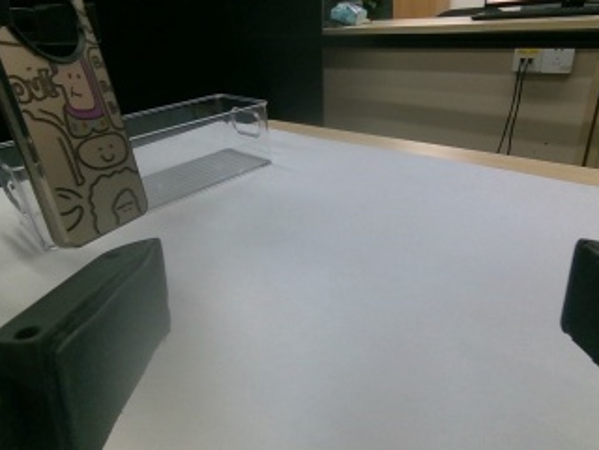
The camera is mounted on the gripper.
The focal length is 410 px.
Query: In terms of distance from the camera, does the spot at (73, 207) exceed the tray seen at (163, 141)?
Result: nope
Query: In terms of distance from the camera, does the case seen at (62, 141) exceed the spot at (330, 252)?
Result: nope
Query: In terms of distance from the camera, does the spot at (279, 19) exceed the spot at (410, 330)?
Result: yep
